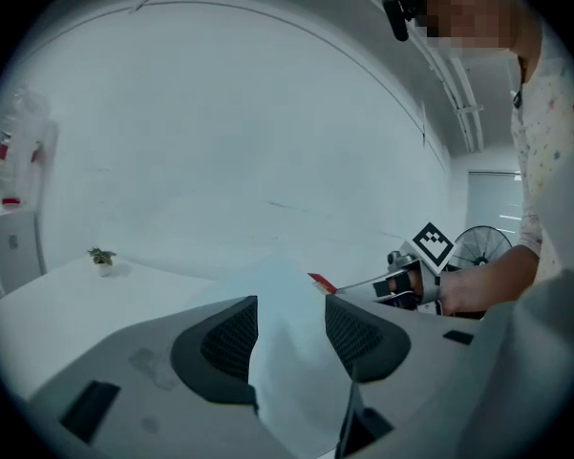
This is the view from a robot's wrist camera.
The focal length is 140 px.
From where the picture was taken, the surface at (241,132) is about 447 millimetres away.
In this image, the depth of the surface at (417,264) is roughly 147 millimetres.
Along the camera's viewing axis, the surface at (217,180) is 455 millimetres out.
The surface at (357,218) appears at a camera distance of 706 millimetres.
The surface at (215,170) sits 445 millimetres from the camera.
Of the surface at (418,223) and the surface at (187,150), the more distant from the viewpoint is the surface at (418,223).
A straight line from the surface at (215,170) to the surface at (241,132) would be 168 millimetres long.
